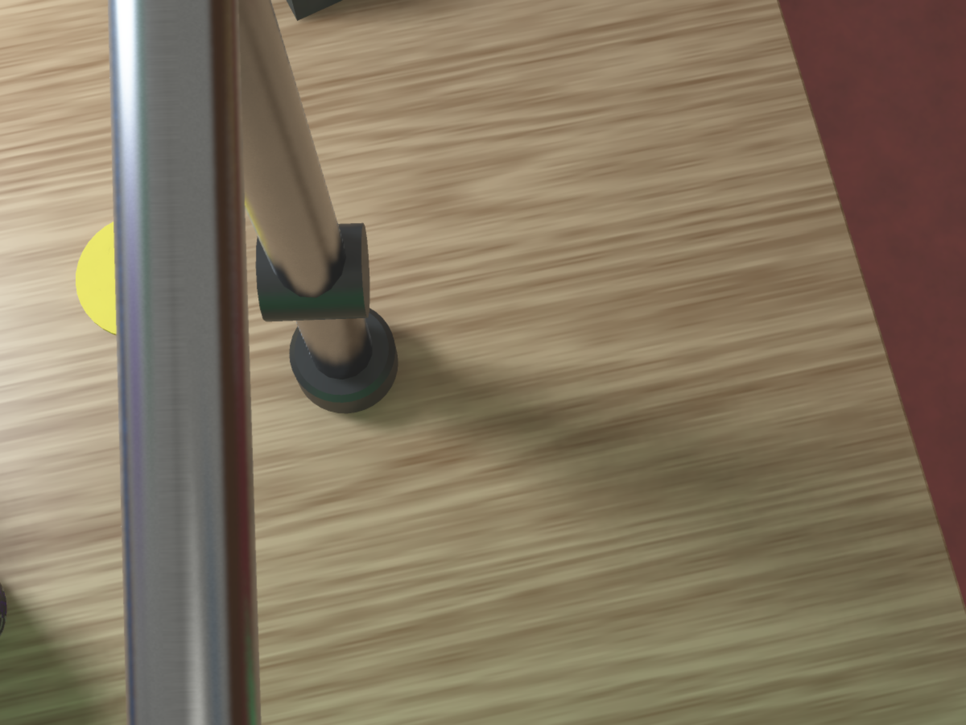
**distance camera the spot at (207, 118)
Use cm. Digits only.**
44.0

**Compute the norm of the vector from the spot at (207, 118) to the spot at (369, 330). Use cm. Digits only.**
51.7

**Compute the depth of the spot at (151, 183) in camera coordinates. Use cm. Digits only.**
43.5

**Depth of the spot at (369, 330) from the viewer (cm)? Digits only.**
95.4

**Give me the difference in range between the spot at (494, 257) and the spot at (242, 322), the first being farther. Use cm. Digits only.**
55.7

